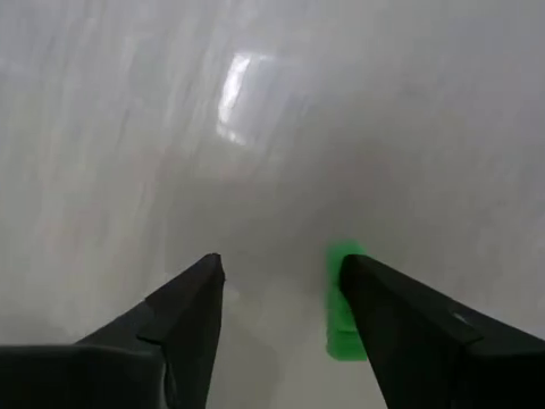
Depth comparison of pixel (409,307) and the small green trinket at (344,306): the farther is the small green trinket at (344,306).
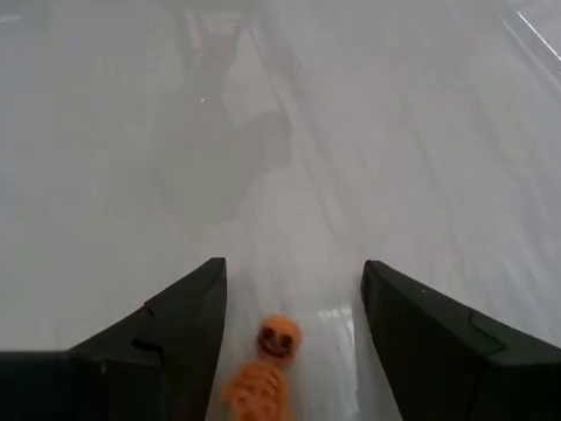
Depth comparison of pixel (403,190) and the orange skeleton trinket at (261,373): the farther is pixel (403,190).
